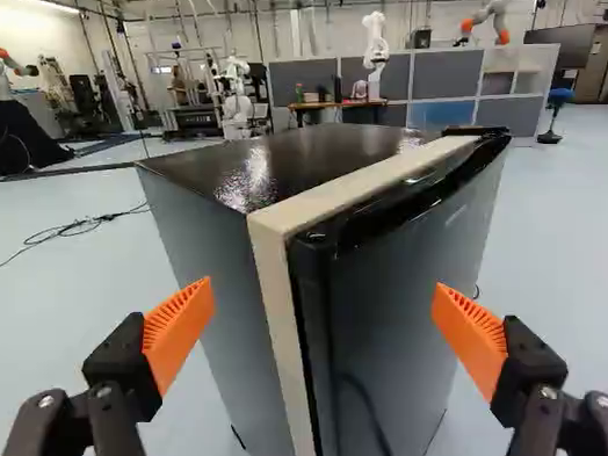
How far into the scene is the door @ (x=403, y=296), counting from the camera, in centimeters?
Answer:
Roughly 29.4 centimeters from the viewpoint.
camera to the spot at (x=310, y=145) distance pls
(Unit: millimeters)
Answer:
460 millimeters from the camera.
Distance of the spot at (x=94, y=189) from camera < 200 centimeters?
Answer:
nope
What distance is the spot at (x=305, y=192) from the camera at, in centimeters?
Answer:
The depth is 26.3 centimeters.
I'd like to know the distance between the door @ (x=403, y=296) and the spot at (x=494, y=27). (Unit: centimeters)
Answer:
Around 441.7 centimeters, point to point.
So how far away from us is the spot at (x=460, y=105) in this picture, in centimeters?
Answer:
336.1 centimeters or so.
